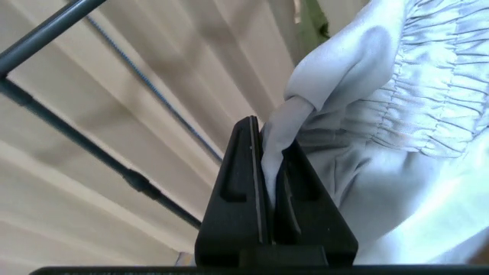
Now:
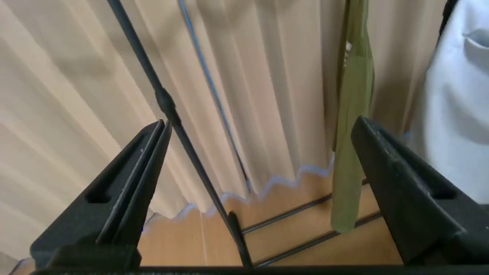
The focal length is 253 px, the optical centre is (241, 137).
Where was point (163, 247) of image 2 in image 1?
out of view
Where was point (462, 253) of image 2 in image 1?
on the gripper
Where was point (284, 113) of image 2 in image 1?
hidden
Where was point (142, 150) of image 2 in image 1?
on the gripper
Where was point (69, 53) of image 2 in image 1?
[45, 142]
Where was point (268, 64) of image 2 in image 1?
[243, 94]
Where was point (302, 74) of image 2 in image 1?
[283, 92]
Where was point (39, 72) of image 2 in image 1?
[24, 165]
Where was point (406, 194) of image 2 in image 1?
on the gripper
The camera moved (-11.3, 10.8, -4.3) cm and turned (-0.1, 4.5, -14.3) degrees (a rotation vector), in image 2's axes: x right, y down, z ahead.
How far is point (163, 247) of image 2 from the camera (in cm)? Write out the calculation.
Match in image 1: out of view, so can't triangulate
Depth by eye ≈ 127.5 cm
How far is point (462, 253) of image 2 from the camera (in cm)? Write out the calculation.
Match in image 1: it moves with the camera, so can't triangulate
Depth by eye ≈ 8.5 cm
